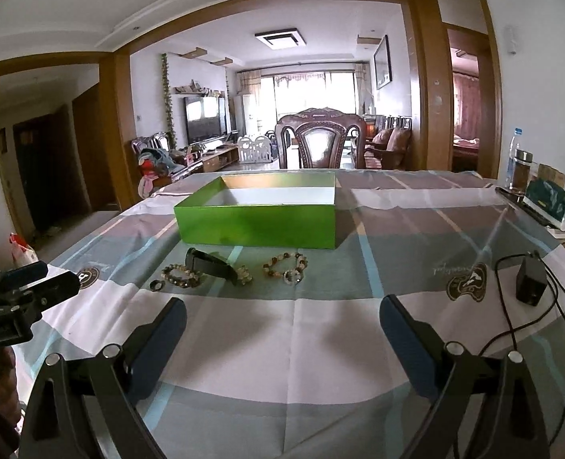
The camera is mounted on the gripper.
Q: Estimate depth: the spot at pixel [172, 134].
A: About 11.9 feet.
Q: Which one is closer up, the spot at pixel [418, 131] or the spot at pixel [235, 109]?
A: The spot at pixel [418, 131].
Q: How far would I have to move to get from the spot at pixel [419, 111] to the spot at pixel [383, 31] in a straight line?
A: About 7.4 feet.
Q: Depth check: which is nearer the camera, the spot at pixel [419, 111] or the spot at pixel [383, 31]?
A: The spot at pixel [419, 111].
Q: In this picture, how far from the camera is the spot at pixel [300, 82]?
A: About 17.0 feet.
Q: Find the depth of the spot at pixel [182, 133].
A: About 12.8 feet.
